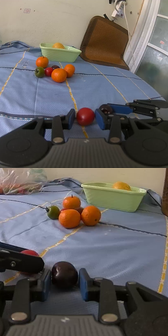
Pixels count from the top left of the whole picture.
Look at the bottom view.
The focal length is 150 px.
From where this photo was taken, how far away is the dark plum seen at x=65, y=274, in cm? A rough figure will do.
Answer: 14
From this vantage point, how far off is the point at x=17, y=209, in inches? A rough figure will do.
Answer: 14
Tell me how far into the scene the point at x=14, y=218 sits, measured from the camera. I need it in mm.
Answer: 303
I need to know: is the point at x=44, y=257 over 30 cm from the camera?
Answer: No.
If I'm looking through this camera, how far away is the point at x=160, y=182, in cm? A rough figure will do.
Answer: 43
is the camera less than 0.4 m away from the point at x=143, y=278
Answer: Yes.
